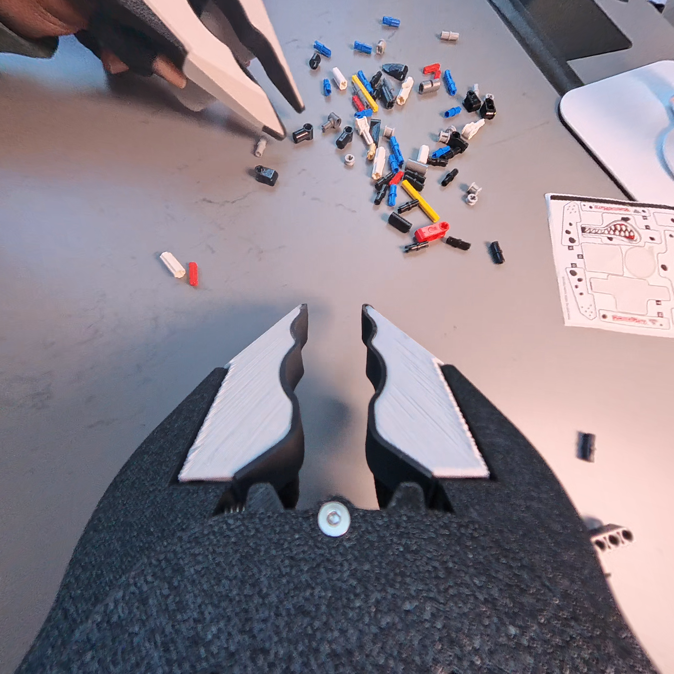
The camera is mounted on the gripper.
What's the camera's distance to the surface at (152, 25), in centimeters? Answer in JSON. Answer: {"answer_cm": 14.2}
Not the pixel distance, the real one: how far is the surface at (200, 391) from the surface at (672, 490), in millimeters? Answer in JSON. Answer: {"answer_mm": 255}
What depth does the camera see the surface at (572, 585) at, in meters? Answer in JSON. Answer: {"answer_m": 0.047}
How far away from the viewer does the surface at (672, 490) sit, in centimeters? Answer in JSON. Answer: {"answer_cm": 16.1}
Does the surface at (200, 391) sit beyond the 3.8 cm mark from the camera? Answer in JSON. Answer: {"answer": true}
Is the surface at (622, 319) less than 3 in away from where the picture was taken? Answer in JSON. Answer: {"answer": false}
